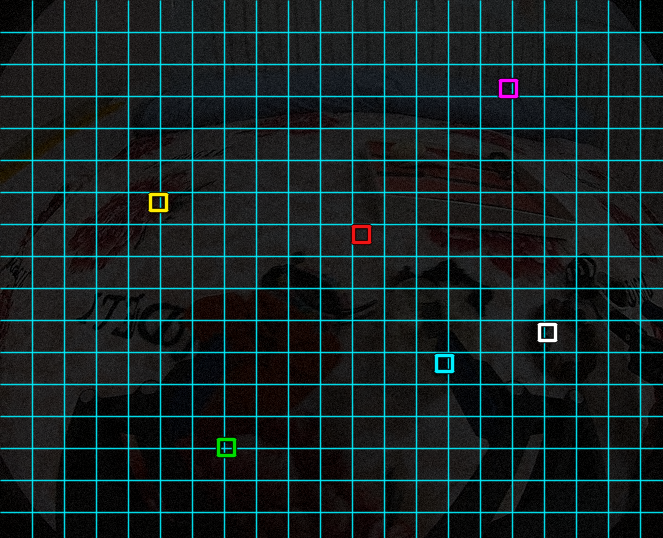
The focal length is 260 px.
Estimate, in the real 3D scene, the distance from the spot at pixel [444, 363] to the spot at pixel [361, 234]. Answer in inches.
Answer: Approximately 7.3 in
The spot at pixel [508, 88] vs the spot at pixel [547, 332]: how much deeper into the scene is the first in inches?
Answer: Approximately 21.5 in
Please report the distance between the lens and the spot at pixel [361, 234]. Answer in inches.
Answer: Approximately 10.6 in
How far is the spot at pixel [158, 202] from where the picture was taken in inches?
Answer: Approximately 13.1 in
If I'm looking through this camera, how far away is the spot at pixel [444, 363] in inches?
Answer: Approximately 4.0 in
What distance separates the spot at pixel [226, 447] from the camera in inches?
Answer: Approximately 4.5 in
